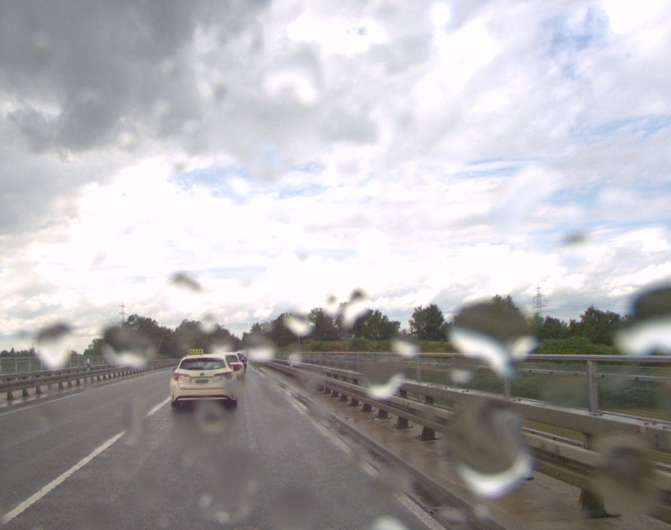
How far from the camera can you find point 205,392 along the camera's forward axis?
13.6 metres

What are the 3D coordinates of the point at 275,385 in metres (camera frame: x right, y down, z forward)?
(-2.66, 5.10, 24.07)

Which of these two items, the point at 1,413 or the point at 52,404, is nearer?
the point at 1,413

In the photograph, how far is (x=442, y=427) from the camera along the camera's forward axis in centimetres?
737

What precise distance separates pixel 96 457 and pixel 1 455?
1541 millimetres

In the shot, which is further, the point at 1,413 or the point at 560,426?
the point at 1,413

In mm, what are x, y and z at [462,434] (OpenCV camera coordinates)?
(1409, 1925, 6689)

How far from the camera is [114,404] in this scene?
15.5 m

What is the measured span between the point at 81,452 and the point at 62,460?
21.7 inches

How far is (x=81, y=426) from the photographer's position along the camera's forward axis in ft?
34.7

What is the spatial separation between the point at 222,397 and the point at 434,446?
6.97 m

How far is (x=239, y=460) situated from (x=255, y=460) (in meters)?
0.22

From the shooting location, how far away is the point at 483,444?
6.16 metres

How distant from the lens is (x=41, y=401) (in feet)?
53.6

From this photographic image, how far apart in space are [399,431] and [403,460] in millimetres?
2404

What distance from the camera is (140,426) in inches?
422

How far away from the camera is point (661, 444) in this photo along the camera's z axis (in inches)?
164

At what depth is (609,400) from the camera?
6.46m

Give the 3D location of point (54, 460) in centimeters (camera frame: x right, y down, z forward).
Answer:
(-392, 268, 713)

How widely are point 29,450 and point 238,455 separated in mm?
3423

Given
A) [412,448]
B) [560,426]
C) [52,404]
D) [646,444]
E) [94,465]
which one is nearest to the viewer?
[646,444]

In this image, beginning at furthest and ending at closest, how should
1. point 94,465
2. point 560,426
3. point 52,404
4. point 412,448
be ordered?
point 52,404
point 412,448
point 94,465
point 560,426

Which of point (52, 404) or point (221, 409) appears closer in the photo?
point (221, 409)
